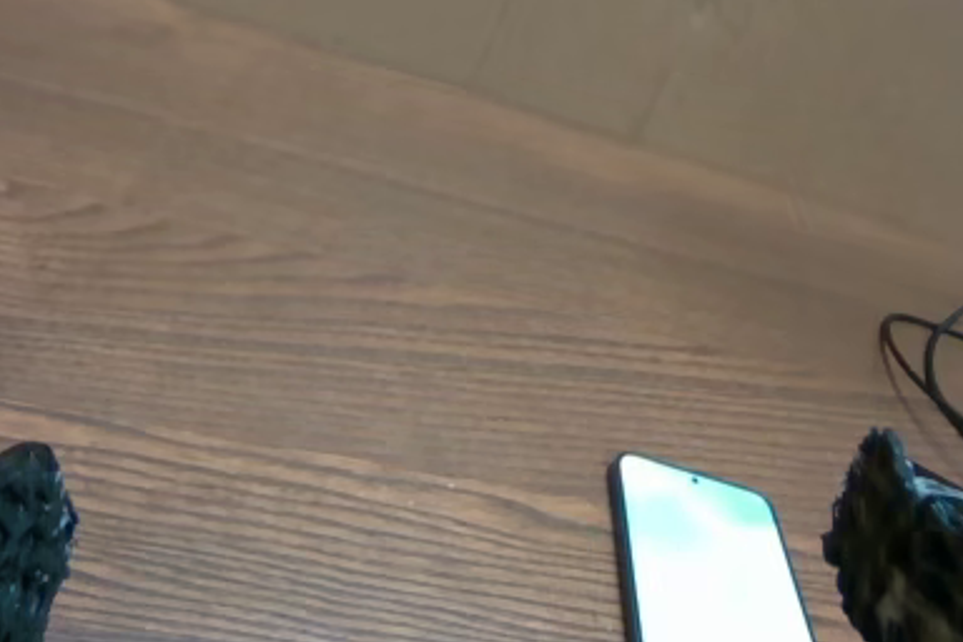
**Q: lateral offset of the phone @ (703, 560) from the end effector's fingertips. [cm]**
right 9.2cm

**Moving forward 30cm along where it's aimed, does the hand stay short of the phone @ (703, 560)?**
no

